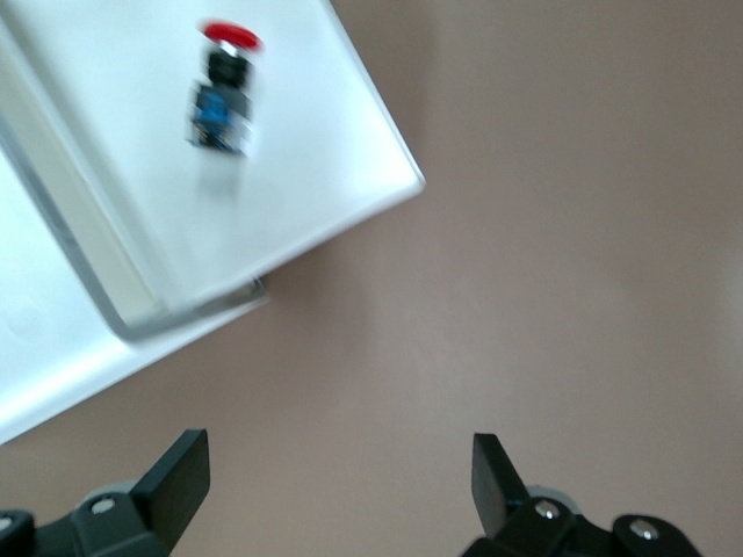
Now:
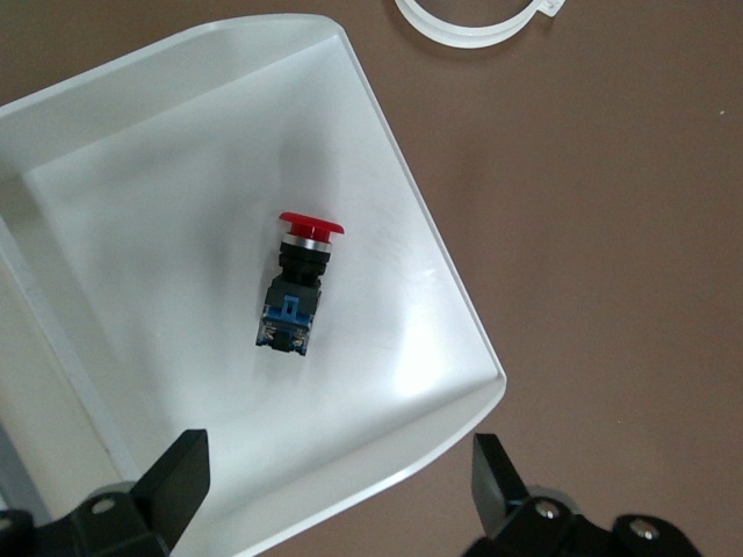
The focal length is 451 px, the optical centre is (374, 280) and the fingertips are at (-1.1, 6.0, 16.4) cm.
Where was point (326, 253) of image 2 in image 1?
[247, 61]
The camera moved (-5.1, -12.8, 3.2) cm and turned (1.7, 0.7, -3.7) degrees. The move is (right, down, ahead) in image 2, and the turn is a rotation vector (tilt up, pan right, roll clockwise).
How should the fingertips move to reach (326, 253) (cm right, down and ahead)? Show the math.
In image 1: (247, 61)
Lens distortion: small
Corrected for the turn = (247, 61) rotated by (-1.7, -0.7, 3.7) degrees = (257, 69)
Parallax in y = 69 − 253 = -184 px
Pixels from centre = 69 − 280 = -211 px
Depth = (focal length × move down − pixels from centre × move ahead) / parallax = (451 × (-12.8) − (-211) × 3.2) / (-184) = (-5772.8 − (-675.2)) / (-184) = -5097.6 / (-184) = 27.7 cm
Right of the camera = (x − centre x) × depth / focal length = (326 − 374) × 27.7 / 451 = -2.9 cm
Down from the camera = (y − centre y) × depth / focal length = (253 − 280) × 27.7 / 451 = -1.7 cm
Offset = (right, down, depth) − fingertips = (-2.9, -1.7, 27.7) − (-1.1, 6.0, 16.4) = (-1.8, -7.7, 11.3) cm
If I closed now, would that point be between the fingertips? no
